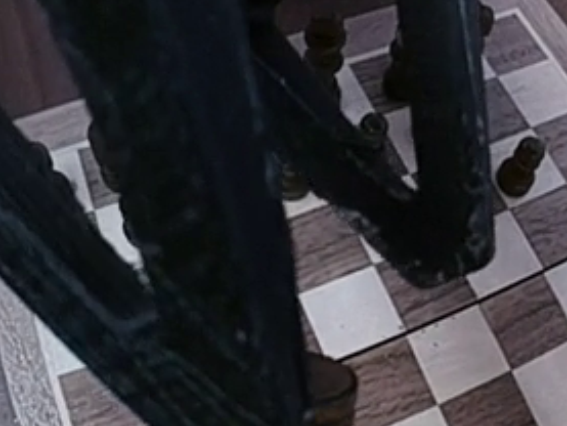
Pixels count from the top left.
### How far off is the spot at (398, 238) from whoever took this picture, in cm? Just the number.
10.7

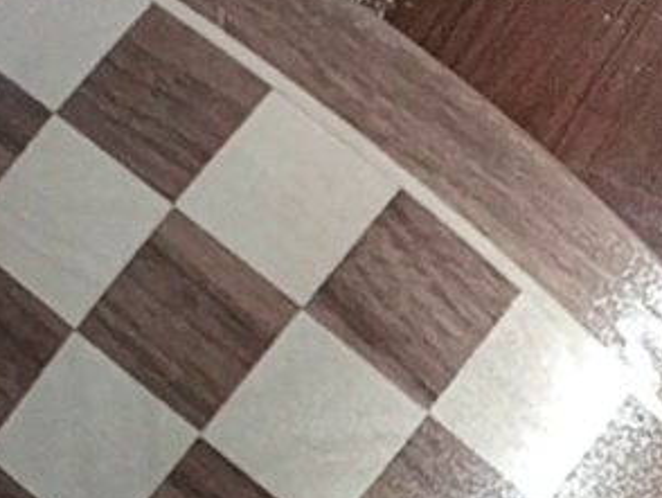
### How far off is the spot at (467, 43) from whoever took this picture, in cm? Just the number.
17.5

